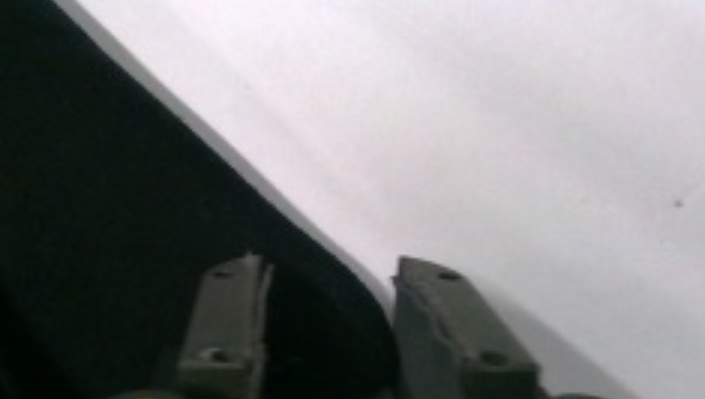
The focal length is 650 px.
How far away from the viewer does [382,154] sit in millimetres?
130

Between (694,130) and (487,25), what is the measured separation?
0.043 metres

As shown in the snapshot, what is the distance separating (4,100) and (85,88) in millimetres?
17

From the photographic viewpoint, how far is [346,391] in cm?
8.8

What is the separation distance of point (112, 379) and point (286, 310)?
28 mm

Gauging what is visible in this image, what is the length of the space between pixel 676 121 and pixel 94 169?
0.106 meters

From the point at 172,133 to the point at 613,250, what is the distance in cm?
8.1

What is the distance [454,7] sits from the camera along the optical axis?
0.144 m

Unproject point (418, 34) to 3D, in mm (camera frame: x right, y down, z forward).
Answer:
(13, -34, 142)

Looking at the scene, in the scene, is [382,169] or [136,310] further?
[382,169]

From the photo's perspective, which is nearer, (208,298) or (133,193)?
(208,298)

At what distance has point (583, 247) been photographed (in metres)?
0.118

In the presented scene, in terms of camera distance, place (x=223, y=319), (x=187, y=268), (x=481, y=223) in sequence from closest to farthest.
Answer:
(x=223, y=319), (x=187, y=268), (x=481, y=223)

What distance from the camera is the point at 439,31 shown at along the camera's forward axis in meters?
0.142

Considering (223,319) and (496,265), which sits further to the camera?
(496,265)

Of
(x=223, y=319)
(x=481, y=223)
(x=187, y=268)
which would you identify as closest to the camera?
(x=223, y=319)

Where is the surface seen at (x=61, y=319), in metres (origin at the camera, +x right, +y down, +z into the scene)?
(-0.047, 0.019, 0.098)

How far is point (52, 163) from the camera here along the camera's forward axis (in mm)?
118

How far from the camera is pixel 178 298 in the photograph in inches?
3.81

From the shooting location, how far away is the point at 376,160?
0.426 ft

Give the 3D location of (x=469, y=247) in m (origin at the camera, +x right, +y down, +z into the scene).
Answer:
(0.020, 0.009, 0.120)

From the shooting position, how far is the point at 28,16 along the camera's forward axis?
14.6cm

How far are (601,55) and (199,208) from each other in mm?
83
